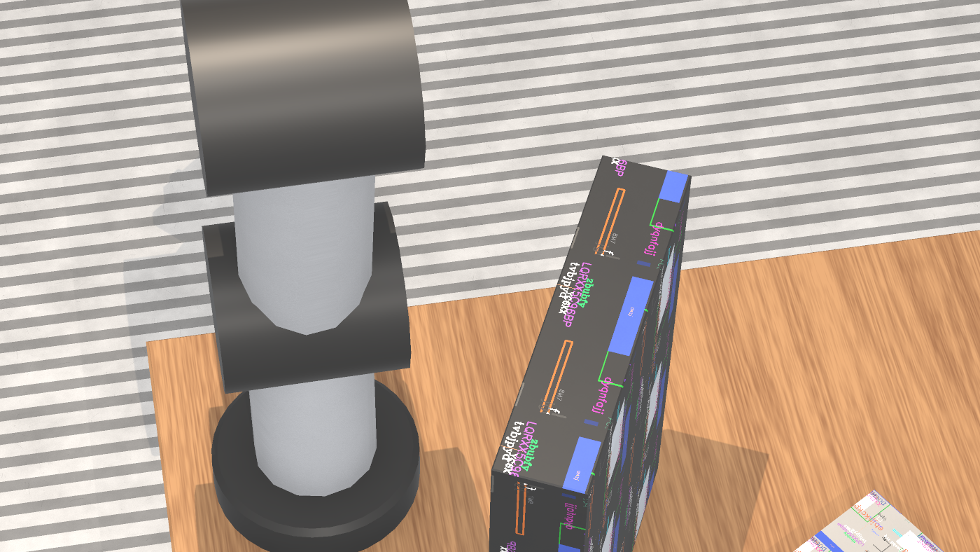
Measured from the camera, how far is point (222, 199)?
280.5 cm

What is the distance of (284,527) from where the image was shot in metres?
1.656

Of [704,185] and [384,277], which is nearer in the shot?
[384,277]

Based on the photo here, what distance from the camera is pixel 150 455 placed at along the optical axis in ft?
8.542

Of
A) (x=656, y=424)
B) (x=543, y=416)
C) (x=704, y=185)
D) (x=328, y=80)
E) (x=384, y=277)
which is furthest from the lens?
(x=704, y=185)

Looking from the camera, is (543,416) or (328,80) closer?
(328,80)

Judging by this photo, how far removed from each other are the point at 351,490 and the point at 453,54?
132.3 centimetres

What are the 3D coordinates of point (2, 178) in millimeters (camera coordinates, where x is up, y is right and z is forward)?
(103, -518, 2818)

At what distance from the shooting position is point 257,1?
131.0cm

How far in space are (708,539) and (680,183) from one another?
11.92 inches

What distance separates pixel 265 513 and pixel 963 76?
147.9 centimetres

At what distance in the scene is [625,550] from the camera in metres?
1.638

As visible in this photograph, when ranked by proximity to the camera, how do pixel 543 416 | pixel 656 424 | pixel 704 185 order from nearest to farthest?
pixel 543 416
pixel 656 424
pixel 704 185

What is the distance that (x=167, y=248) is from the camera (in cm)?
276.4

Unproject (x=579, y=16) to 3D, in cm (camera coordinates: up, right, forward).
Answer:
(29.1, 10.1, 297.7)

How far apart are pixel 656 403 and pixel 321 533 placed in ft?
0.745

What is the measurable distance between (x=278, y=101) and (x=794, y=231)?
156.0 centimetres

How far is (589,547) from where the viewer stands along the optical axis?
1425mm

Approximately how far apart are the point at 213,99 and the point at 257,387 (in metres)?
0.308

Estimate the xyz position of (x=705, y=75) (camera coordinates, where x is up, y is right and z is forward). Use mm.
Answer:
(221, 237, 2925)

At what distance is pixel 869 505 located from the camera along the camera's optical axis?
1686 millimetres

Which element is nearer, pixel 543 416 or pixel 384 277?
pixel 543 416

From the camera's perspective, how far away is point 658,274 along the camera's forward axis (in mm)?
1450
